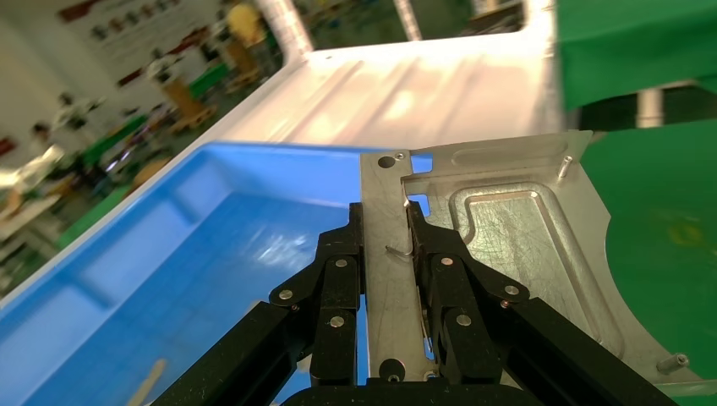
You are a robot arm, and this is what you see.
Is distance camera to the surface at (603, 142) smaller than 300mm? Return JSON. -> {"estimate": false}
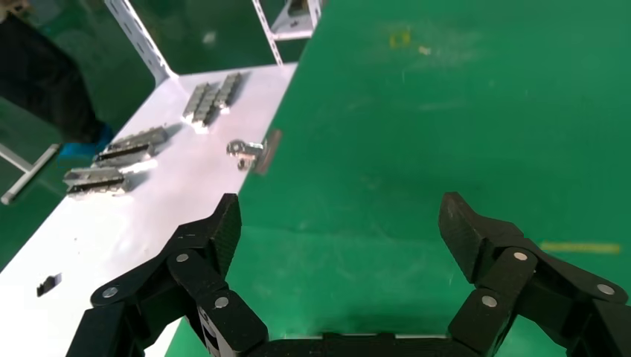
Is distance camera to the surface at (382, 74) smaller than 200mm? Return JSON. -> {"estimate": false}
